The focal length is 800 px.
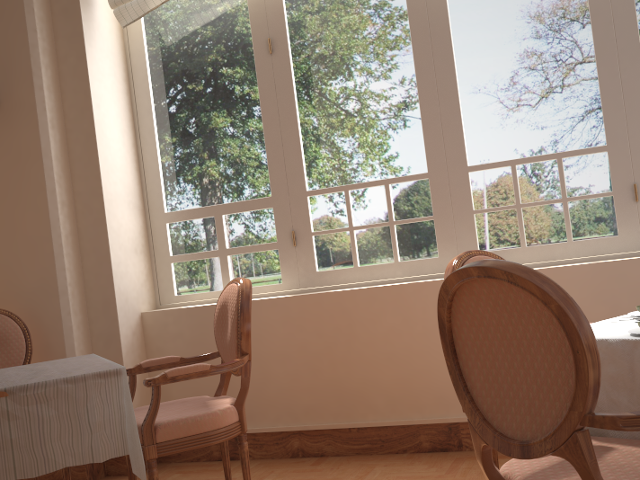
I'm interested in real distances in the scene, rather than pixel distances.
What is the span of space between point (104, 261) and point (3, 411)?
1488 mm

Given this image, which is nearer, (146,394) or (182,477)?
(182,477)

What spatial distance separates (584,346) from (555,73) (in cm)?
243

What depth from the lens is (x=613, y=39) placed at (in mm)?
3507

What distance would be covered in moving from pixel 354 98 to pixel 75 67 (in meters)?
1.43

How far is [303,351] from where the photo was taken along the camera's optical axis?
3930 mm

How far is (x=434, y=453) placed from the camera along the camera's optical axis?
145 inches

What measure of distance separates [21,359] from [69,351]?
0.76ft

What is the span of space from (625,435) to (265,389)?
2294 millimetres

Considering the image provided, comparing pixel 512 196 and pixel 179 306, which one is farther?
pixel 179 306

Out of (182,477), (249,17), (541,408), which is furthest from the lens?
(249,17)

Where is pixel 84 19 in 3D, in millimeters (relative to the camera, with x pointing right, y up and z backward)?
(-1195, 1121, -4120)

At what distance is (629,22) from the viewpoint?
348cm

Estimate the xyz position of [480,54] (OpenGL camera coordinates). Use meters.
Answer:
(0.76, 0.88, -3.73)

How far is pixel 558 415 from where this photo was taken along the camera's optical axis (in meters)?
1.54

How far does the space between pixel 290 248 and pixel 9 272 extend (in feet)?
4.67

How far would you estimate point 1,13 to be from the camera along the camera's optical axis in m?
4.09

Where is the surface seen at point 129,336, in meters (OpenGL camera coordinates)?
(-0.97, -0.50, -4.14)

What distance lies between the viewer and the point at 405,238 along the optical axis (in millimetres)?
3891

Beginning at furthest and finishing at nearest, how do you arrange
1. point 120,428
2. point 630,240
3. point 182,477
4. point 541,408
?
point 182,477
point 630,240
point 120,428
point 541,408

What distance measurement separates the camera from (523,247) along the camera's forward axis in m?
3.68

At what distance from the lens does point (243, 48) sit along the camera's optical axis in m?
4.18

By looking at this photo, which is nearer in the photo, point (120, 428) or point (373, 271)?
point (120, 428)
